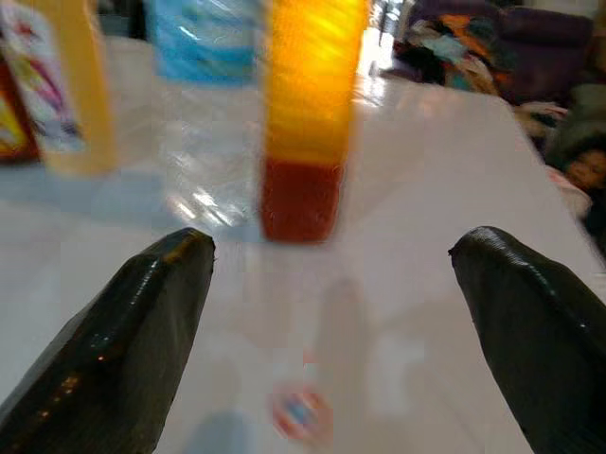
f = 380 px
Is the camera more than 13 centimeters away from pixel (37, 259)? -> Yes.
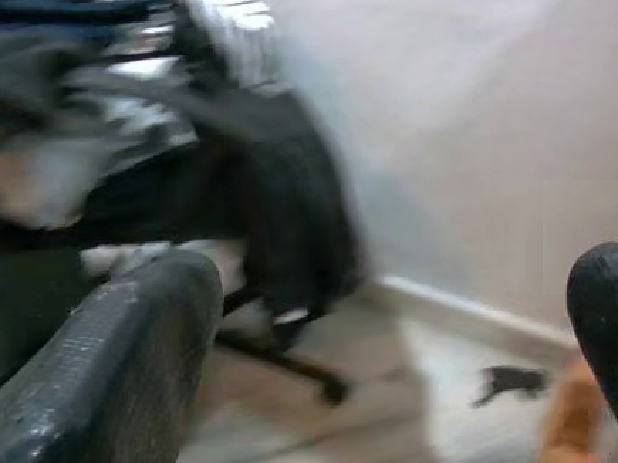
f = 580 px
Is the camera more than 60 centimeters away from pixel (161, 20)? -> Yes.
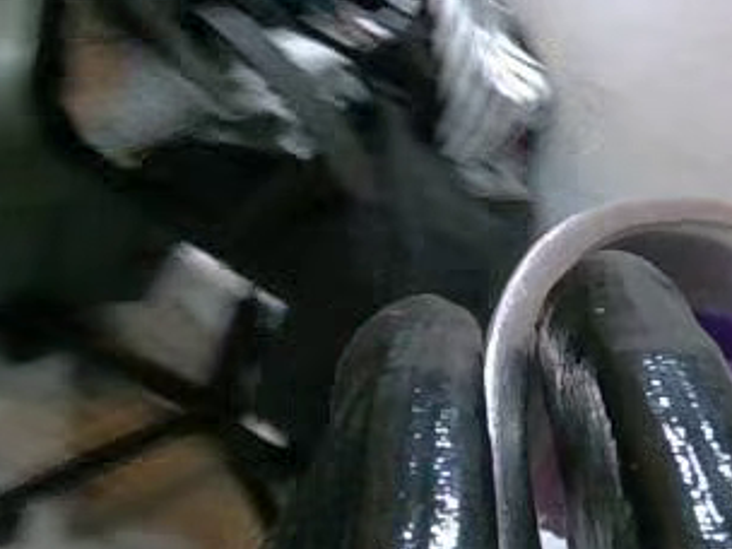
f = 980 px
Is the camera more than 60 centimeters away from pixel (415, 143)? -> Yes.
